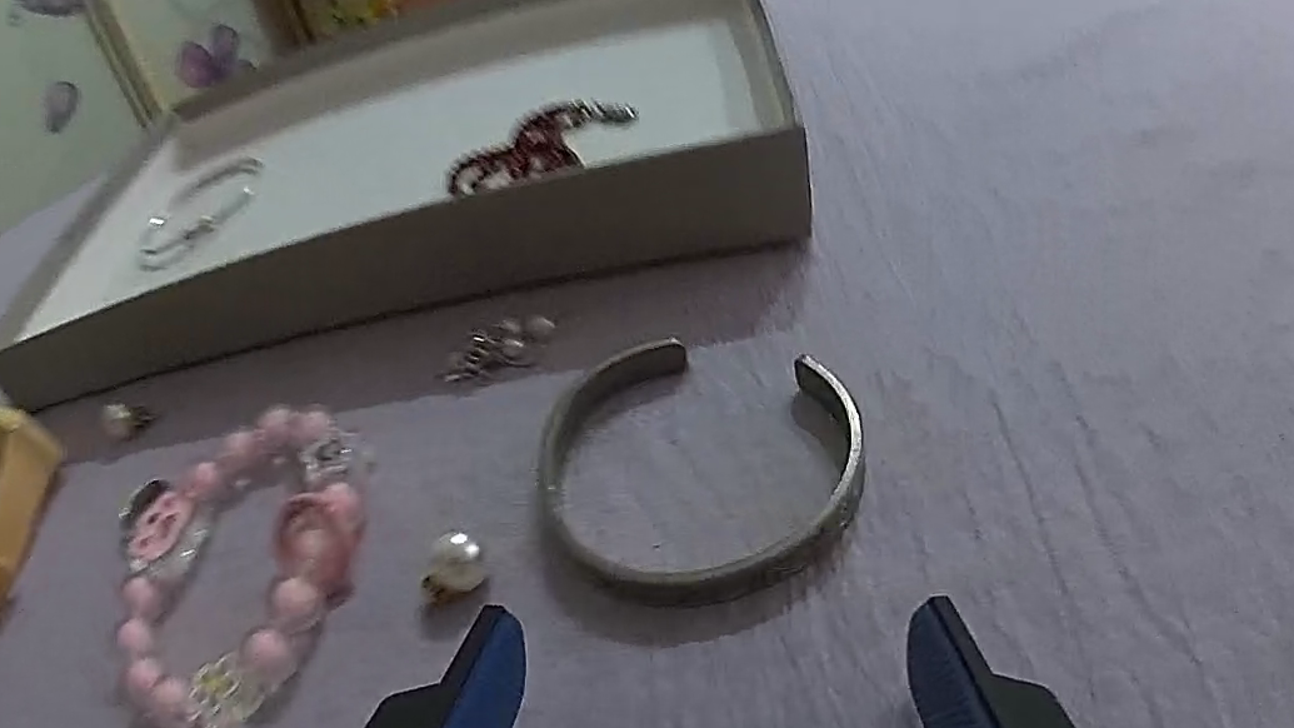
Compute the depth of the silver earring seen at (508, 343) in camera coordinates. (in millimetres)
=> ~189 mm.
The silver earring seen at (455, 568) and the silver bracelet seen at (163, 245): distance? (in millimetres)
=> ~263 mm.
